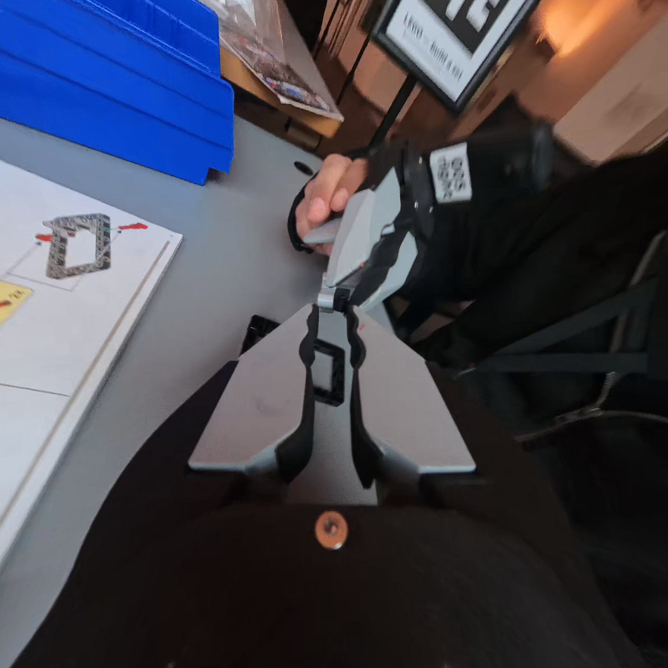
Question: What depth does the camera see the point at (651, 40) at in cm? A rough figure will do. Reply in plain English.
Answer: From the viewpoint of this photo, the point at (651, 40) is 203 cm away.

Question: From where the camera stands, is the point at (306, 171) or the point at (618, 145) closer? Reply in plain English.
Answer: Between the point at (618, 145) and the point at (306, 171), the nearer to the camera turns out to be the point at (306, 171).

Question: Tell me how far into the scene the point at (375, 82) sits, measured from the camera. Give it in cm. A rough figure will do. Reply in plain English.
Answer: From the lens, the point at (375, 82) is about 476 cm away.

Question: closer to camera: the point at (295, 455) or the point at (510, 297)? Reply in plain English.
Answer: Of the point at (510, 297) and the point at (295, 455), the one nearer the lens is the point at (295, 455).

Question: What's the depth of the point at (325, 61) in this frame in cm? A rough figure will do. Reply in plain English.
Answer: Along the camera's viewing axis, the point at (325, 61) is 375 cm out.

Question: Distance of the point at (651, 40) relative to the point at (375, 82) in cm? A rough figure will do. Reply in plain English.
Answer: The Euclidean distance from the point at (375, 82) to the point at (651, 40) measures 382 cm.

